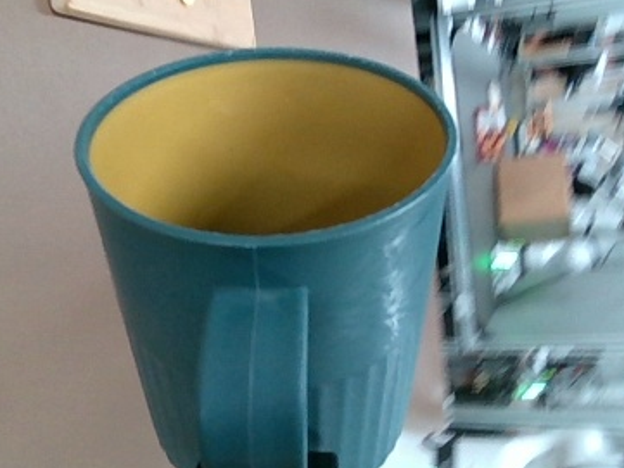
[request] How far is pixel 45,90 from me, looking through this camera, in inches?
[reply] 19.5 inches
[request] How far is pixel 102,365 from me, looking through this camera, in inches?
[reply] 21.0 inches
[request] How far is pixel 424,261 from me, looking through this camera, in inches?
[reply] 5.2 inches
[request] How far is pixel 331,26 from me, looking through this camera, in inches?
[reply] 43.5 inches
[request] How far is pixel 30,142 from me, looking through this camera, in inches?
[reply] 18.8 inches
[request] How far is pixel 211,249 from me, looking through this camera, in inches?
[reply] 4.6 inches
